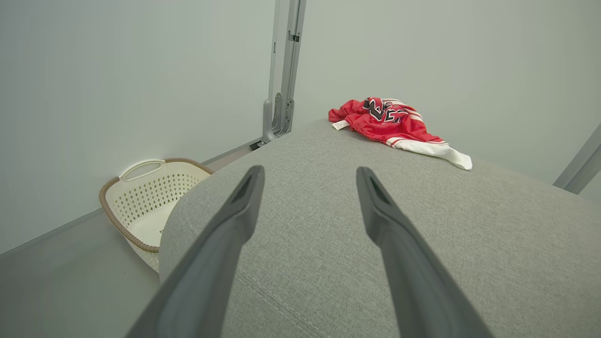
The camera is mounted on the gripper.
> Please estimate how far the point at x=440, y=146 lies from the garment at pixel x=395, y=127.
approximately 96 mm
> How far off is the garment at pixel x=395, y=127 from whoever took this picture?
approximately 483 mm
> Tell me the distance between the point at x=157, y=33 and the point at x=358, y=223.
approximately 599 mm
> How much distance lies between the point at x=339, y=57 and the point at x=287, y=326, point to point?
approximately 866 mm
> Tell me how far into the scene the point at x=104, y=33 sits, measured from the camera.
approximately 438 mm
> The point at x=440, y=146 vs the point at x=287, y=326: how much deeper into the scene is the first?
approximately 221 mm
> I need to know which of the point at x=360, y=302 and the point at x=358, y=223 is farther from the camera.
the point at x=358, y=223
